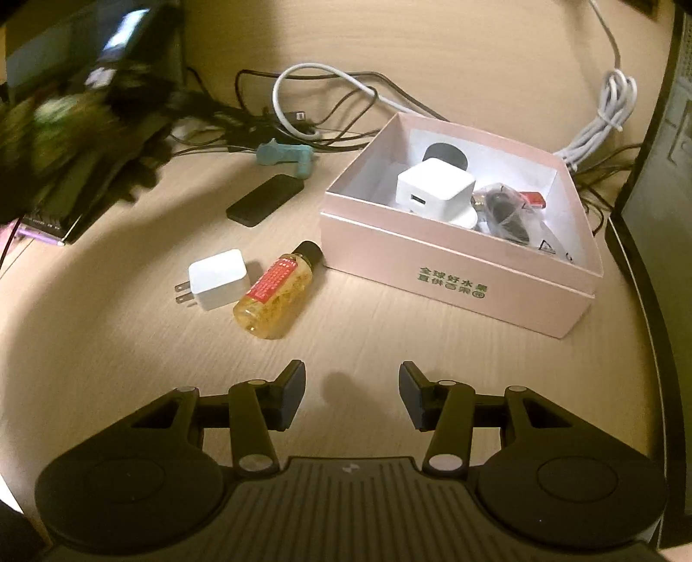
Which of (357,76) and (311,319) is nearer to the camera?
(311,319)

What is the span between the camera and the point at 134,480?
1.59 inches

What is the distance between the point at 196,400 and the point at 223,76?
521 millimetres

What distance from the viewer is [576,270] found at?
0.17 meters

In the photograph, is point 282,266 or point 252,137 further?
point 252,137

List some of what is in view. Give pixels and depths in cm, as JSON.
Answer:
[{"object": "white cube charger", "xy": [434, 195], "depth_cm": 21.2}, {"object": "yellow bottle", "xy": [276, 290], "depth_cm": 20.2}, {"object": "white plug adapter", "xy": [217, 279], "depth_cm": 21.2}, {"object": "flat black slab", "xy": [265, 200], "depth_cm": 30.4}, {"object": "wooden desk", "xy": [368, 342], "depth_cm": 20.8}, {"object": "pink box", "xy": [453, 277], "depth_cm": 20.9}]

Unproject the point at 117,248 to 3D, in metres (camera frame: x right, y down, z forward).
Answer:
(-0.244, -0.046, 0.266)

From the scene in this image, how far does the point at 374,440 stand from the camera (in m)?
0.17

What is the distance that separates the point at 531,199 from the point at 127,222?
435 millimetres

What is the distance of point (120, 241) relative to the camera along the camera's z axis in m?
0.27

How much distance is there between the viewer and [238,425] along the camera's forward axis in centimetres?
7.0

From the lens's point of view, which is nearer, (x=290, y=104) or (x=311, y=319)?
(x=311, y=319)

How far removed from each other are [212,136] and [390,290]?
0.40 meters

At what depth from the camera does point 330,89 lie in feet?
1.25

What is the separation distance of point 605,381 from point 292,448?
0.23 m

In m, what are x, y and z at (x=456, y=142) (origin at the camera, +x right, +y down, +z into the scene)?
(0.114, -0.165, 0.313)

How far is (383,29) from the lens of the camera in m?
0.30

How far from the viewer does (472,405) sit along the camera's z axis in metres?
0.08
